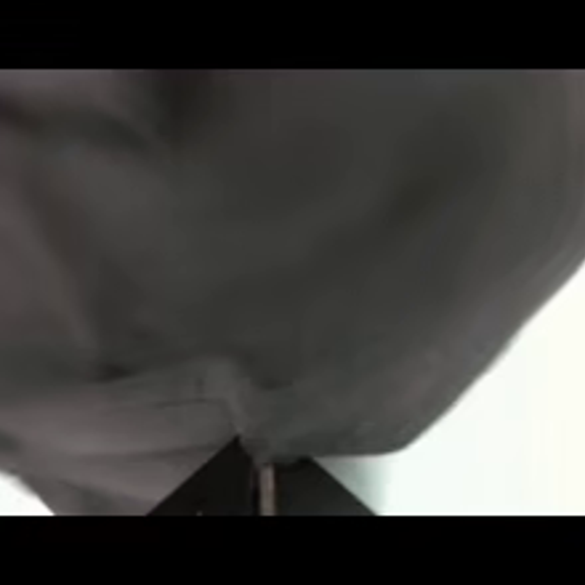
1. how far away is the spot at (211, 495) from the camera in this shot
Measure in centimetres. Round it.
14cm
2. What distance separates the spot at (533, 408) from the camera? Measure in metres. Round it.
0.21m
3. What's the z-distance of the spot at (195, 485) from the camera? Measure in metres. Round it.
0.14m
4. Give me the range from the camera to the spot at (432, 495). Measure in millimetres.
242mm
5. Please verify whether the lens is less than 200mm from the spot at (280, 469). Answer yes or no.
Yes
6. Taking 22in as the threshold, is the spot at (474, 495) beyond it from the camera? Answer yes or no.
No
